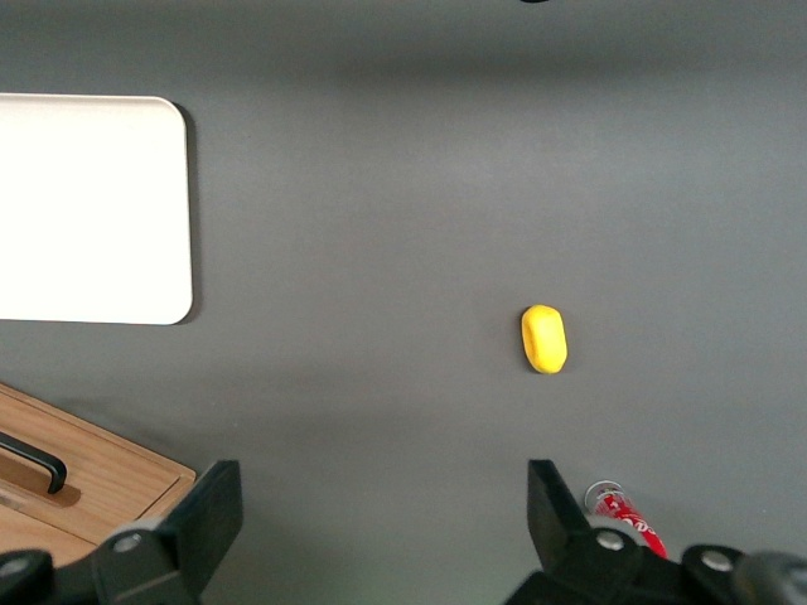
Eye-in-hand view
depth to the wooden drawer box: 53.1 cm
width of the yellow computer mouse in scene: 4.5 cm
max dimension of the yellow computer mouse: 8.0 cm
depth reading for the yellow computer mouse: 55.1 cm
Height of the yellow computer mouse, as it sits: 4.6 cm
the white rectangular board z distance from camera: 57.5 cm
